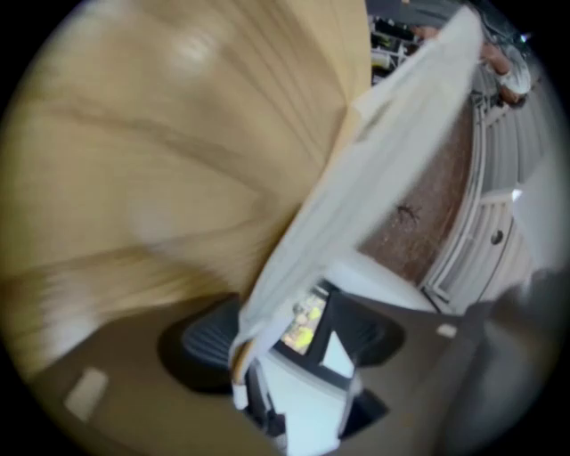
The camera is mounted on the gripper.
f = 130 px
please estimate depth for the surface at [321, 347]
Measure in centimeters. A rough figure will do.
Looks like 64 centimeters.
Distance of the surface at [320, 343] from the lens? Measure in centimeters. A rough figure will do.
Approximately 67 centimeters.
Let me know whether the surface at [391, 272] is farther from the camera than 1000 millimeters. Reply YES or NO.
YES
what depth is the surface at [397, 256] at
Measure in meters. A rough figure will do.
Depth: 1.90 meters.
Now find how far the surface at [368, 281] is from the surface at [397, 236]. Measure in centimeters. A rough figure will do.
They're about 134 centimeters apart.
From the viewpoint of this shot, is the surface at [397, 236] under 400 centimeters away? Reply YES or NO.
YES
